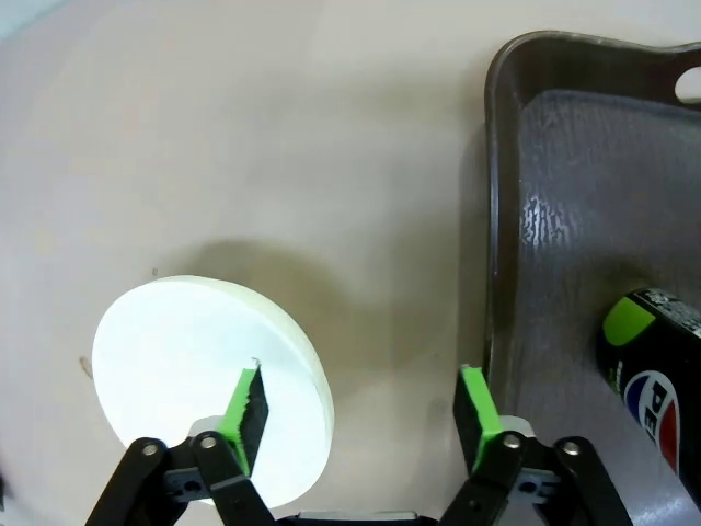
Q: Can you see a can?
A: yep
